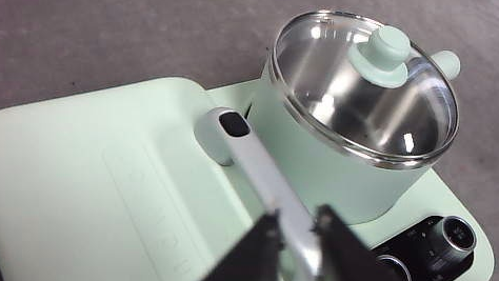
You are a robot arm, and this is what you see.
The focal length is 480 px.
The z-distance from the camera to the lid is 0.354m.
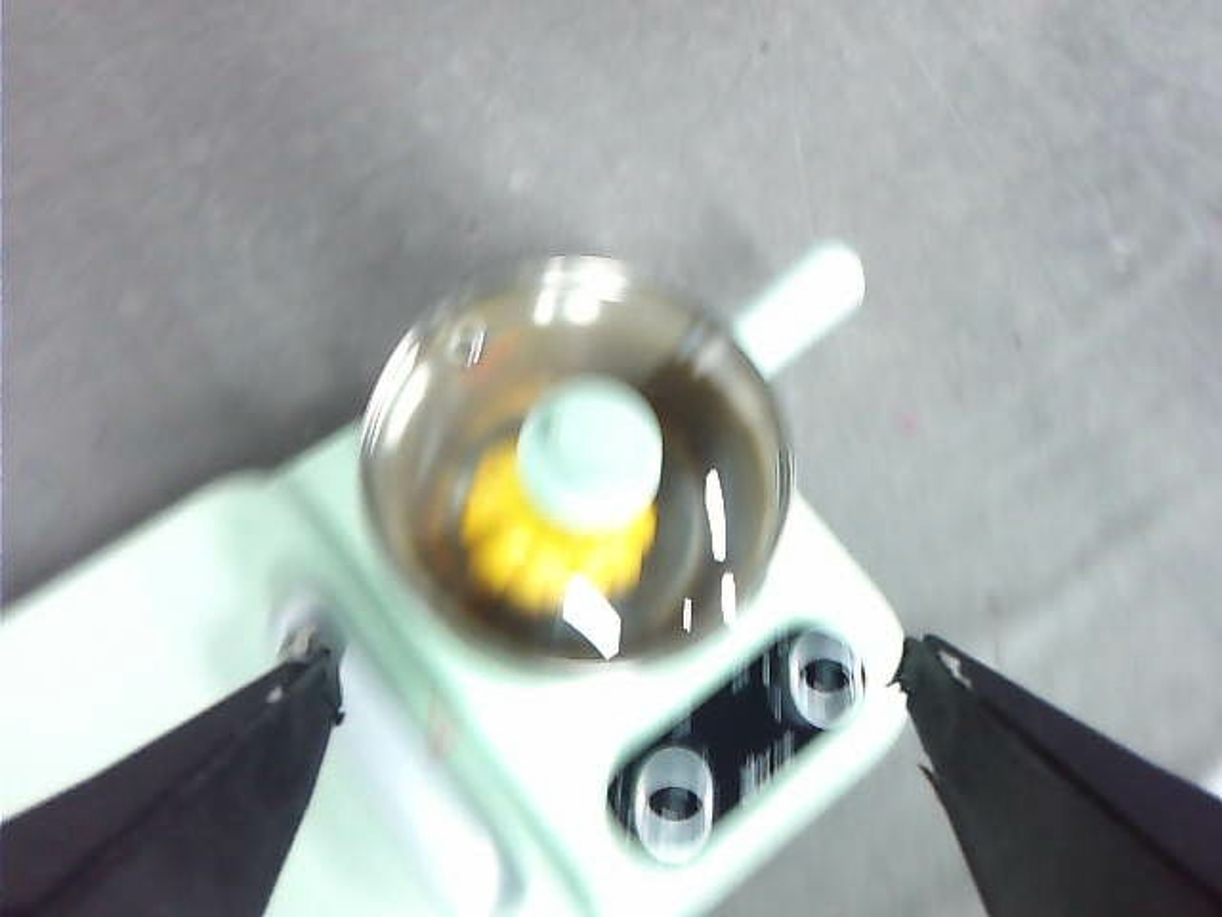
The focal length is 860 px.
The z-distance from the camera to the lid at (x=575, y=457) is 0.274m.
